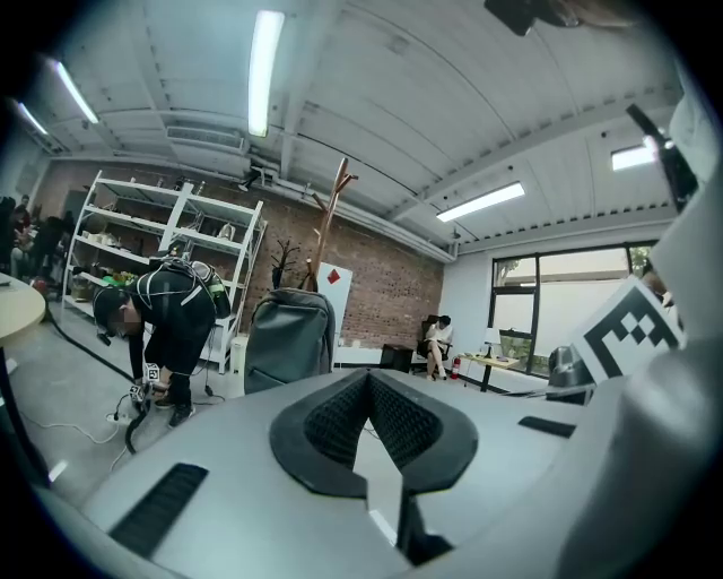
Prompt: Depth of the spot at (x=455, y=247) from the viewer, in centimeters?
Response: The camera is 322.8 cm from the spot at (x=455, y=247).

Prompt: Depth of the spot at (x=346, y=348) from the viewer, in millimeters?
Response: I'd say 2536 mm.

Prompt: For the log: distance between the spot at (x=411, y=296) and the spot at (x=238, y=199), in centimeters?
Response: Straight line: 325.2 cm.

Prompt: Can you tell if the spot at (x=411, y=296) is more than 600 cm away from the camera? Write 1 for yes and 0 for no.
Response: 0

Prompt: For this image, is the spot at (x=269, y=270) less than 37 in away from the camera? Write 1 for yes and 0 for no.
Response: 0

